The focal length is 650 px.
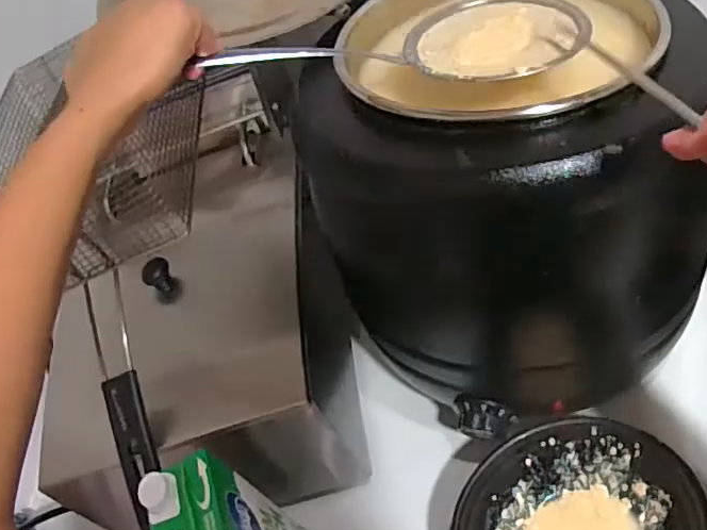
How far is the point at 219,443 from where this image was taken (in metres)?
0.541

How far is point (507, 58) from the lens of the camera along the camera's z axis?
15.08 inches

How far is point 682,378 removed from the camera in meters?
0.539

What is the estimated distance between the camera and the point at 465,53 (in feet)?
1.299

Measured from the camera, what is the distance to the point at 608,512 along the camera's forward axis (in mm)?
465

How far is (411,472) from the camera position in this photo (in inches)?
22.15

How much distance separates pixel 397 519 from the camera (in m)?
0.534
